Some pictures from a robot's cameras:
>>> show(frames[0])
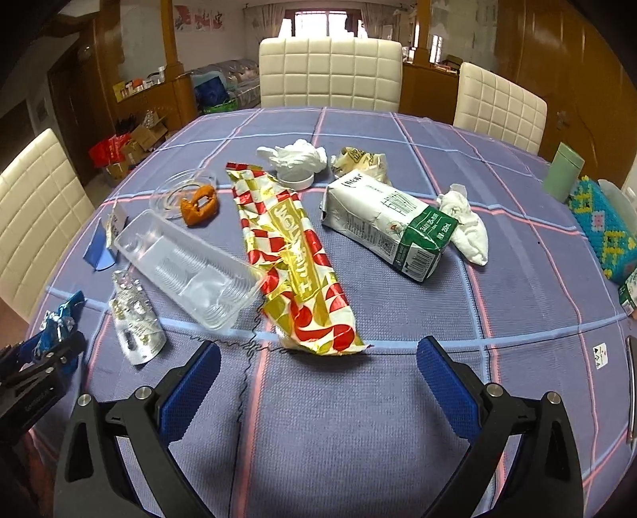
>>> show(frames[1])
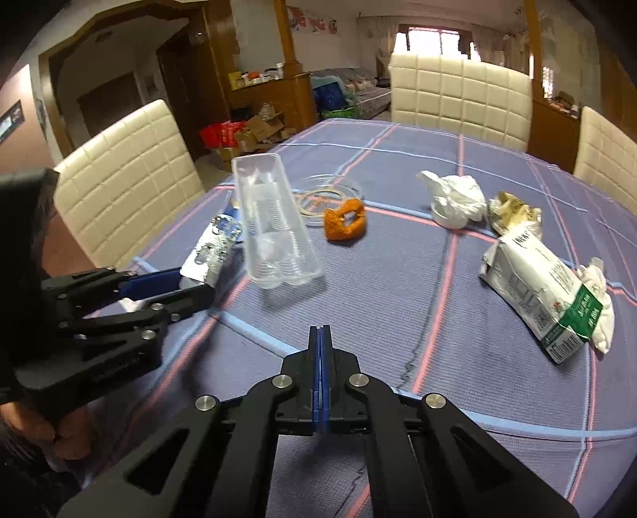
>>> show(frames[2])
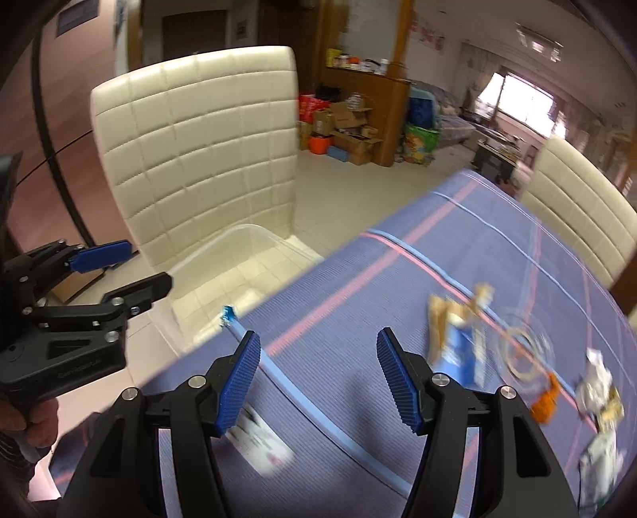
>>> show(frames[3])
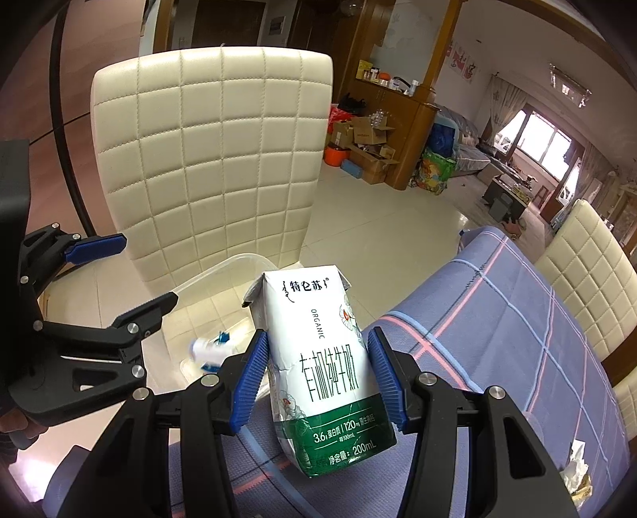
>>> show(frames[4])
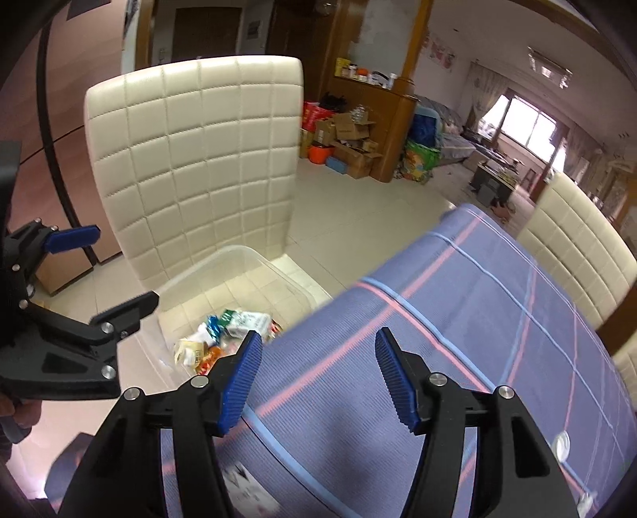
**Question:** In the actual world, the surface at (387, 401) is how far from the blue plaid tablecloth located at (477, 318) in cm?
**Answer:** 15.3 cm.

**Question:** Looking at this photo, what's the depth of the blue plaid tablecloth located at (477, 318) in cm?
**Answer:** 23.4 cm.

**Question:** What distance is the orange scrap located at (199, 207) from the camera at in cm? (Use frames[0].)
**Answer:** 21.3 cm.

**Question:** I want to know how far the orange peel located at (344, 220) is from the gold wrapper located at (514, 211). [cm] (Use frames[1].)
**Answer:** 17.1 cm.

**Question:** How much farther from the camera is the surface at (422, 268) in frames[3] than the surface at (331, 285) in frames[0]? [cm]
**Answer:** 131.6 cm.

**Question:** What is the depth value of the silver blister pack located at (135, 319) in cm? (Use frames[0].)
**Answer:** 14.9 cm.

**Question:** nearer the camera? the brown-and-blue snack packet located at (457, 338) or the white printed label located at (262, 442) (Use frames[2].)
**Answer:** The white printed label.

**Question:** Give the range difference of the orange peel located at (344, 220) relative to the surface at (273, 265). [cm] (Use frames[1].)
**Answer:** 4.0 cm.

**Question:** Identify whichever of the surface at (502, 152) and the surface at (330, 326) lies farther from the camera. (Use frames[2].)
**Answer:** The surface at (502, 152).

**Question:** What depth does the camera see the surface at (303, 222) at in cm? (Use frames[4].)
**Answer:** 154.3 cm.

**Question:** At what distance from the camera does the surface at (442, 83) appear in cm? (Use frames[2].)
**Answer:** 329.1 cm.

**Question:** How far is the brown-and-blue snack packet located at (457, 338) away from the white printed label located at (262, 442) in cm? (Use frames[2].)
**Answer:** 16.0 cm.

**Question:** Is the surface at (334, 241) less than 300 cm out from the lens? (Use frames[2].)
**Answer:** Yep.

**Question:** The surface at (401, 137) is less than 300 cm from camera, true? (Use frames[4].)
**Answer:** Yep.

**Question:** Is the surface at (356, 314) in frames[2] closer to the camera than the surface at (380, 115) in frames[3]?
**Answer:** Yep.

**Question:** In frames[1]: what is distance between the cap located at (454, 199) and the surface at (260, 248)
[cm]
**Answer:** 17.5 cm.

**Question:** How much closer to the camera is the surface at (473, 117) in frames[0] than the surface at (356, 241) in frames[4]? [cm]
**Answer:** 96.9 cm.

